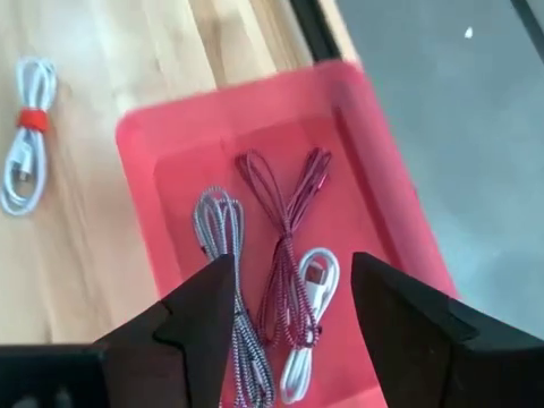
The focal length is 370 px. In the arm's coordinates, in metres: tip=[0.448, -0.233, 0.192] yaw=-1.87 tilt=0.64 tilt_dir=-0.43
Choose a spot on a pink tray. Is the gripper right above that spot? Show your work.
Pink tray: at (309, 108)
Spot straight below the gripper: (251, 294)
Gap right in the picture: about 0.051 m
Gap up in the picture: about 0.163 m
Picture right, in the arm's axes = (cos(yaw), sin(yaw)) = (cos(-1.87), sin(-1.87)) = (-0.295, -0.956)
Picture up, in the arm's axes = (-sin(yaw), cos(yaw)) = (0.956, -0.295)
Move = gap right * picture right + gap up * picture up = 0.051 * (-0.295, -0.956) + 0.163 * (0.956, -0.295) = (0.141, -0.097) m
Target = tip + move = (0.448, -0.233) + (0.141, -0.097) = (0.589, -0.330) m
Distance to move = sqrt(0.141^2 + (-0.097)^2) = 0.171 m
Lined up (within 0.02 m)? 0.171 >= 0.02, so no
